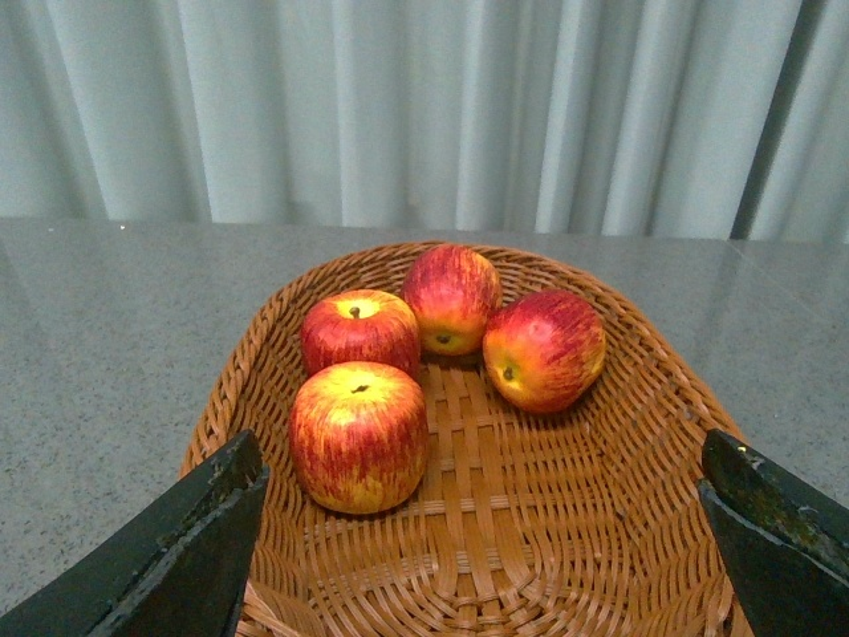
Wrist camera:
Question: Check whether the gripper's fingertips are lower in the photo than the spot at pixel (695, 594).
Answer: Nope.

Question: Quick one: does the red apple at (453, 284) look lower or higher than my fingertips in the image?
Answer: Higher.

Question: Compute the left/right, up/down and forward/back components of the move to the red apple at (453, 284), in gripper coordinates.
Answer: Right by 1.0 cm, then down by 7.9 cm, then forward by 23.2 cm.

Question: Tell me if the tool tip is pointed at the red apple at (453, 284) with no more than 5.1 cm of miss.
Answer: Nope.

